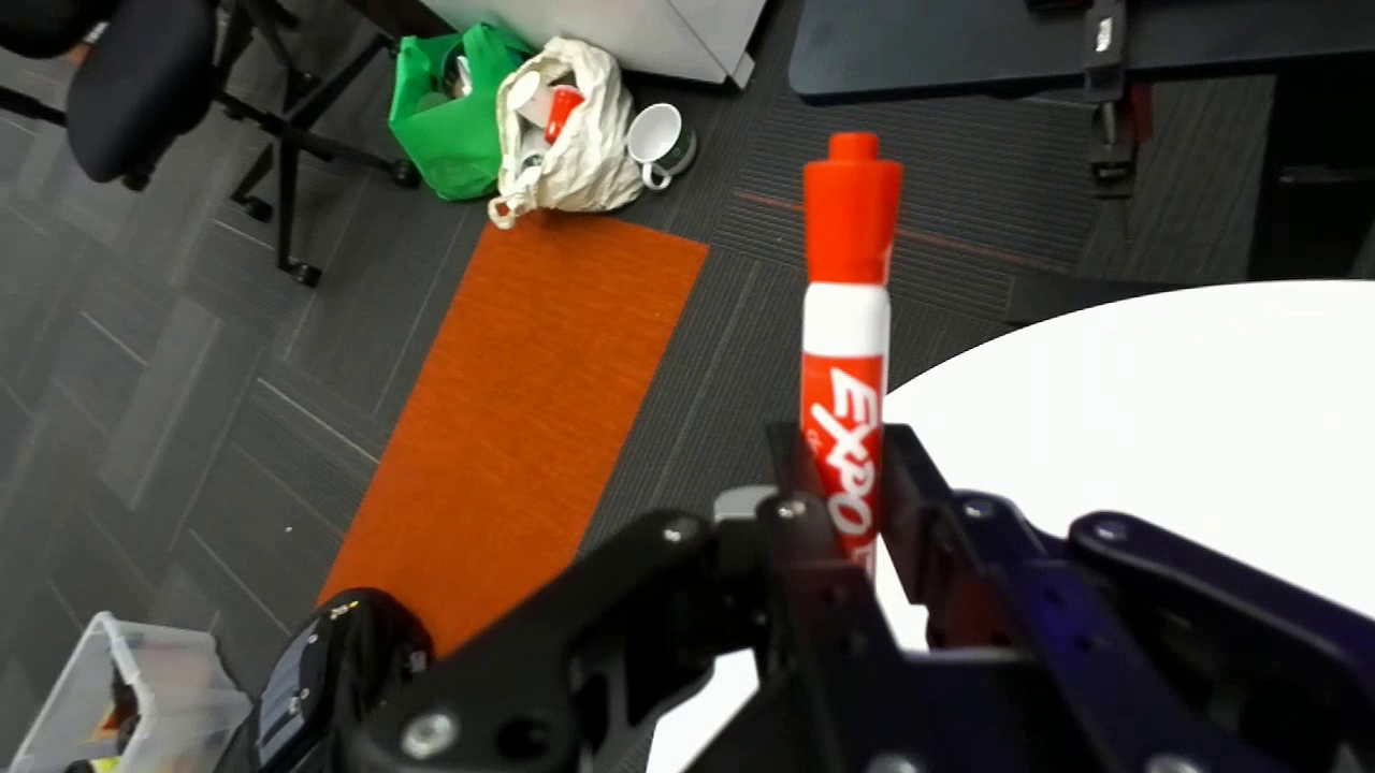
Q1. Someone directly in front of the camera, looking back at it, wants to face the green bag near (446,135). Should they turn left or right?
A1. right

Q2. If a printed copy of the photo were rotated by 180 degrees twice, where would the black backpack near (356,653) be, right or left?
A2. left

Q3. Is there more horizontal room between the black backpack near (356,653) and the right edge of the photo than between it and the left edge?
A3. yes

